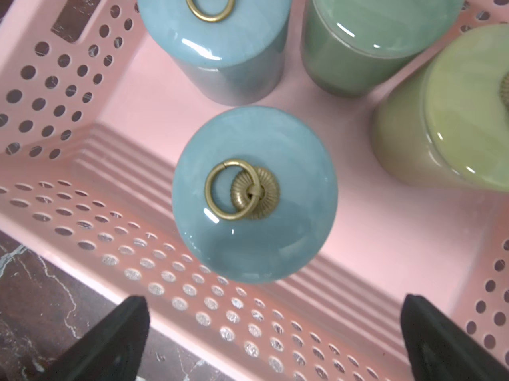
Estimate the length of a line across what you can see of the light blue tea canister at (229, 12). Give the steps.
Actual size ~ 7.5 cm
Endpoints: (140, 12), (289, 12)
Apparent size = 289 - 140 = 149 px
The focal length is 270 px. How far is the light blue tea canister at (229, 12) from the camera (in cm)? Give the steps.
Depth = focal length * actual size / apparent size = 270 * 7.5 / 149 = 13.6 cm
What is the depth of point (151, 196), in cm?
21.6
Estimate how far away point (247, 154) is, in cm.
12.2
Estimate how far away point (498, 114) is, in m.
0.122
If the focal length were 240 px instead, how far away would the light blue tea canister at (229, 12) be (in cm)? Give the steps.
Depth = focal length * actual size / apparent size = 240 * 7.5 / 149 = 12.1 cm
